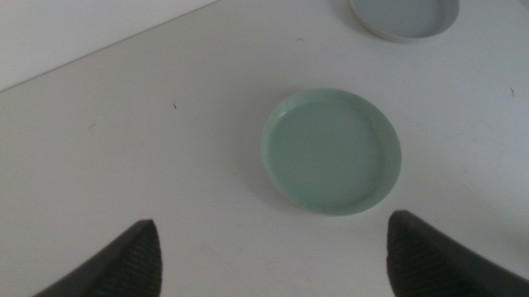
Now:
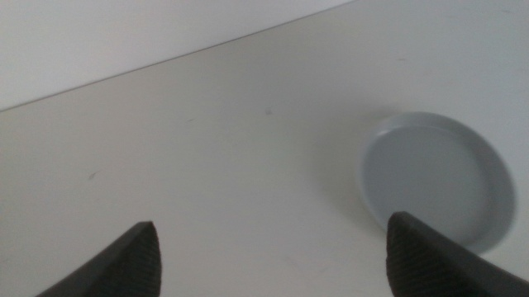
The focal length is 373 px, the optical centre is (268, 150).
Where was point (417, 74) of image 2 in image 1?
[310, 54]
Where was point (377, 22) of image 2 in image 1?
[269, 8]
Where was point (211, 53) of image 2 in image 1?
[106, 53]
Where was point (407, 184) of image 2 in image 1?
[311, 156]
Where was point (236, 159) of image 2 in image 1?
[146, 156]
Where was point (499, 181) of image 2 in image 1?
[389, 141]
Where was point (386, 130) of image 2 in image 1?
[287, 109]
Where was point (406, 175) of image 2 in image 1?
[309, 147]
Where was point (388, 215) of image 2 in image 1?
[296, 187]
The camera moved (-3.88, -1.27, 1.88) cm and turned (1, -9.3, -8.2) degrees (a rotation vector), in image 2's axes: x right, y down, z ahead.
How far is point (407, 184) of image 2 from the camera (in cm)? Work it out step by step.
In image 1: (311, 156)
Lens distortion: small
Without the rotation = (311, 156) rotated by (-1, 9.3, 8.2) degrees = (372, 174)
Shift in x = 372 - 407 = -35 px
Pixels from centre = 372 - 268 = 104 px
Depth = (focal length * move right - pixels from centre * move ahead) / shift = (373 * (-3.88) - 104 * 1.88) / (-35) = (-1447.24 - 195.52) / (-35) = -1642.76 / (-35) = 46.9 cm
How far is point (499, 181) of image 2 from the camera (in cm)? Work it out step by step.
In image 1: (389, 141)
Lens distortion: small
Without the rotation = (389, 141) rotated by (-1, 9.3, 8.2) degrees = (460, 170)
Shift in x = 460 - 499 = -39 px
Pixels from centre = 460 - 268 = 192 px
Depth = (focal length * move right - pixels from centre * move ahead) / shift = (373 * (-3.88) - 192 * 1.88) / (-39) = (-1447.24 - 360.96) / (-39) = -1808.2 / (-39) = 46.4 cm
